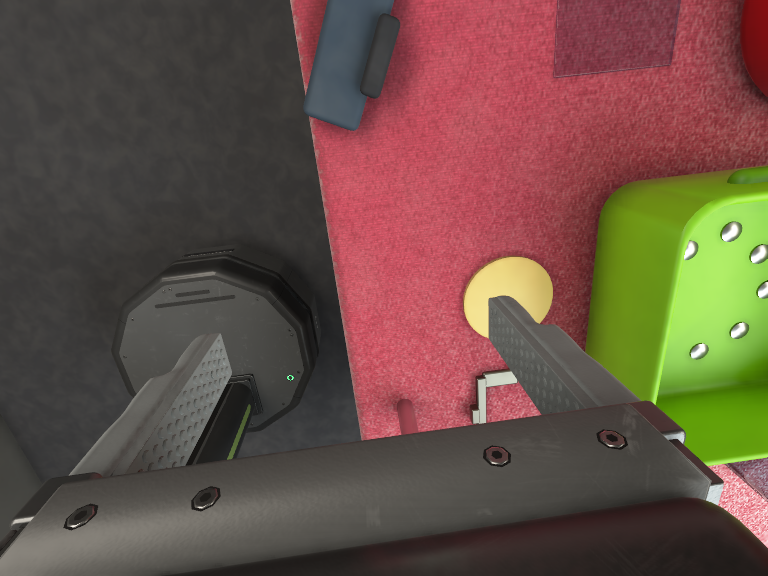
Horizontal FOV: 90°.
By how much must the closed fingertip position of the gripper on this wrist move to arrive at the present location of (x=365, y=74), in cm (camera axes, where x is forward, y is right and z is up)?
(14.9, -0.5, 19.3)

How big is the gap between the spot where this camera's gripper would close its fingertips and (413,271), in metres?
0.25

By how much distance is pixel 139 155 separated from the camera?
1054 mm

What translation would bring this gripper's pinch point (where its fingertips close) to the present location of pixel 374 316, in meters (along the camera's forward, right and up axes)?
(0.260, 0.000, -0.011)

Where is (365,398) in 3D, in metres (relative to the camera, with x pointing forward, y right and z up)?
(0.461, -0.022, -0.133)

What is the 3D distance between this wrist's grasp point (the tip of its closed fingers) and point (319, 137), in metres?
0.25

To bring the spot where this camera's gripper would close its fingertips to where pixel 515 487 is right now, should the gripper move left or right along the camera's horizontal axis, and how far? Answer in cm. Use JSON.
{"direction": "right", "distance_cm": 3.1}

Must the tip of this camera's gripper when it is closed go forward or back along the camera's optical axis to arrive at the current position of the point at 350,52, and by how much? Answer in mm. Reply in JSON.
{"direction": "forward", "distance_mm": 150}

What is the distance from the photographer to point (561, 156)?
1.229 ft

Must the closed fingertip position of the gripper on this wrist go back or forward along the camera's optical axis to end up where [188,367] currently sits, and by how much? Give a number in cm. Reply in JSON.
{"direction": "back", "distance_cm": 3.0}

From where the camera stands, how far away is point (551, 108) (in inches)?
14.09

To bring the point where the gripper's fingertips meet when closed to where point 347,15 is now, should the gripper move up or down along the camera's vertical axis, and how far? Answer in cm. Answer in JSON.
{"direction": "up", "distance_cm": 23.5}

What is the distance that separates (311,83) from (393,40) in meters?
0.07

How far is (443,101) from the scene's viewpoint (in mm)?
349

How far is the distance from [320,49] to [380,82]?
0.180 ft

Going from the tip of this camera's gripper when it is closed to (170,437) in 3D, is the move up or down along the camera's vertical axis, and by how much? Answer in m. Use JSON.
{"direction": "down", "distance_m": 0.023}

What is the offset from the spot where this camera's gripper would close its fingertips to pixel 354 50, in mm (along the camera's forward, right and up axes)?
(149, -14, 213)

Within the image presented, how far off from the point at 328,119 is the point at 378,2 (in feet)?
0.31

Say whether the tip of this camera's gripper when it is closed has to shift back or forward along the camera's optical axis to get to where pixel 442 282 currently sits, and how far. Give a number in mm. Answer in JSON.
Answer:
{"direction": "forward", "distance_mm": 251}

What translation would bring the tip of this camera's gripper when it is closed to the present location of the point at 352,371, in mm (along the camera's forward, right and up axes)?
(289, -27, -78)
